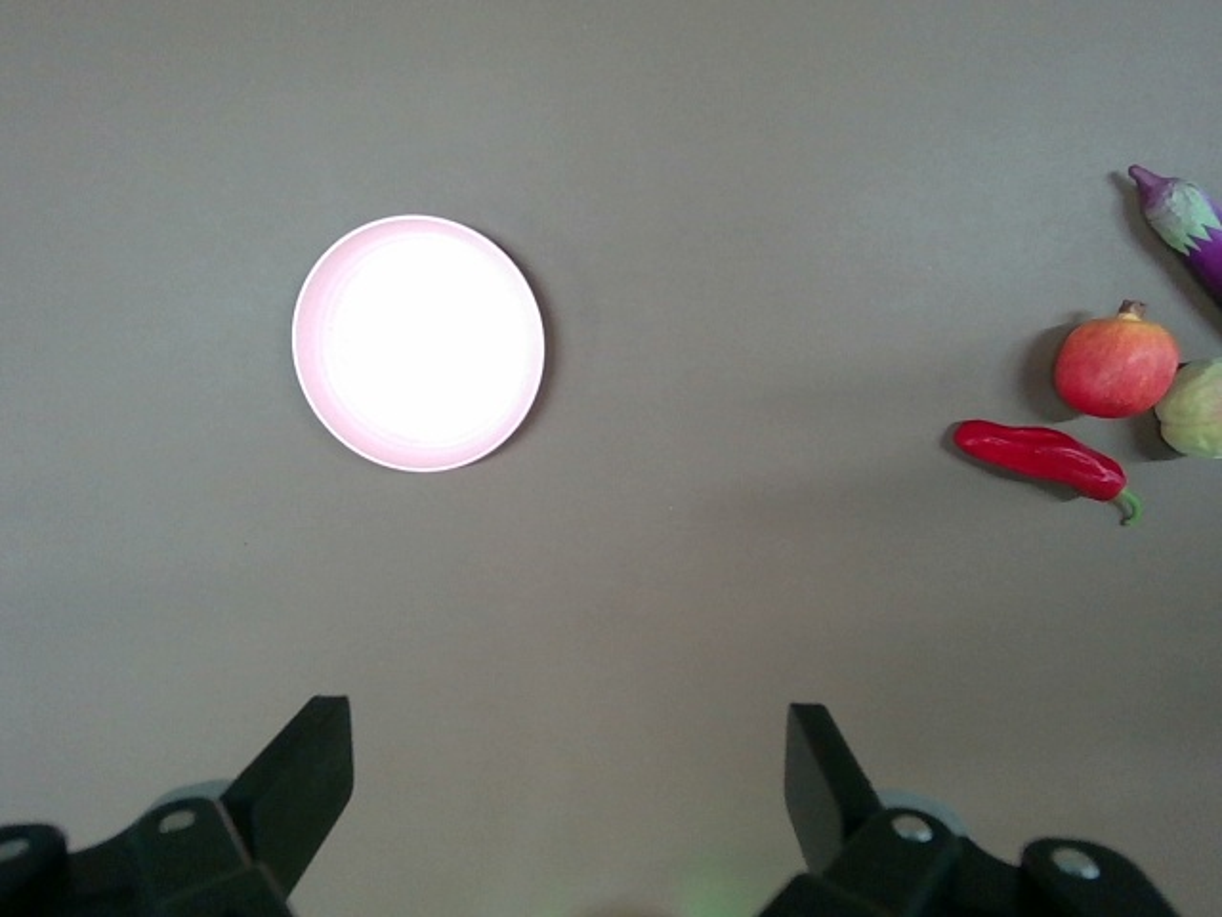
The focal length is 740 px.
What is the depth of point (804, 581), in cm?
63.6
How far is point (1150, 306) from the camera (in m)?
0.591
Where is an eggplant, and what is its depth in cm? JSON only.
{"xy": [1177, 209], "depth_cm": 54.5}
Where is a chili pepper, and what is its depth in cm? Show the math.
Position in the image: (1045, 453)
Edges: (1045, 478), (1064, 435)
Size in the image = sqrt((1064 - 1045)**2 + (478 - 435)**2) = 47 px
True size ~ 3.7 cm
Distance from the camera = focal length * true size / size in the image = 740 * 3.7 / 47 = 58.3 cm
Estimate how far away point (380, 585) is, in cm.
64.1
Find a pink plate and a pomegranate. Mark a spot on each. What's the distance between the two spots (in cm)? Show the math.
Pink plate: at (417, 325), depth ~ 59.4 cm
Pomegranate: at (1117, 362), depth ~ 53.5 cm
Offset across the image ~ 52.7 cm
Depth offset = 59.4 - 53.5 = 5.9 cm
Straight-line distance = sqrt(offset across the image**2 + depth offset**2) = sqrt(52.7**2 + 5.9**2) = 53.0 cm
